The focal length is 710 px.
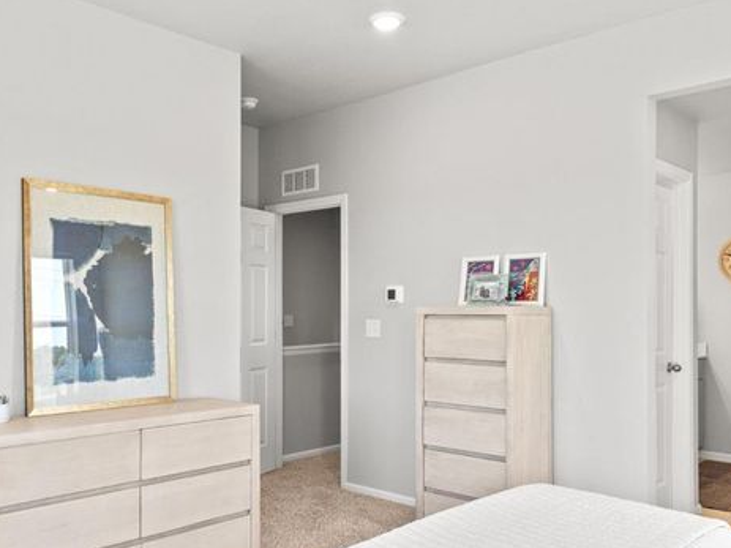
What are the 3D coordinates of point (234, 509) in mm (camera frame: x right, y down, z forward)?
(-600, 1071, 3172)

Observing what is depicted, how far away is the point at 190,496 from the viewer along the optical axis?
2.99 metres

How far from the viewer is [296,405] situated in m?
5.62

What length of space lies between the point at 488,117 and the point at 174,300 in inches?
80.7

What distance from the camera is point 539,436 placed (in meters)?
3.68

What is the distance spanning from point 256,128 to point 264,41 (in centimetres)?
170

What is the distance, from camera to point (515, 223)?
4029 millimetres

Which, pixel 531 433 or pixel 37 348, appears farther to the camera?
pixel 531 433

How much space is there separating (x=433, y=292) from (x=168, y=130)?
182cm

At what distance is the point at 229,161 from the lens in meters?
3.84

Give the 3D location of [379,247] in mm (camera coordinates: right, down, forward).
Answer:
(83, -169, 4640)

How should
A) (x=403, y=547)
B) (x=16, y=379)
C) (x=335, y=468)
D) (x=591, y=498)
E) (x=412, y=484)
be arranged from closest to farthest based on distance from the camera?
(x=403, y=547), (x=591, y=498), (x=16, y=379), (x=412, y=484), (x=335, y=468)

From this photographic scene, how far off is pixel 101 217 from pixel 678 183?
3.23 m

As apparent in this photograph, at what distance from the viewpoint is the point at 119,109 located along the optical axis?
336 cm

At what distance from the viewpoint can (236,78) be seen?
3.88 meters

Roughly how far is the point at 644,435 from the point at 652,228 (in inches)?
39.8

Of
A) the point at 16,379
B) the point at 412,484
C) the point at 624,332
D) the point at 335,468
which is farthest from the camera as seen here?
the point at 335,468

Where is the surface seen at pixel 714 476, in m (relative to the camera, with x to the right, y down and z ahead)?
(2.58, 1.51, 5.39)

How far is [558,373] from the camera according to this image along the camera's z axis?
12.5 feet

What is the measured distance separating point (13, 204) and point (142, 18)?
44.2 inches

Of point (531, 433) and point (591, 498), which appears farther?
point (531, 433)

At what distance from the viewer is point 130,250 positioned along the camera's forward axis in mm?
3316

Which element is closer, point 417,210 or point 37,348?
point 37,348
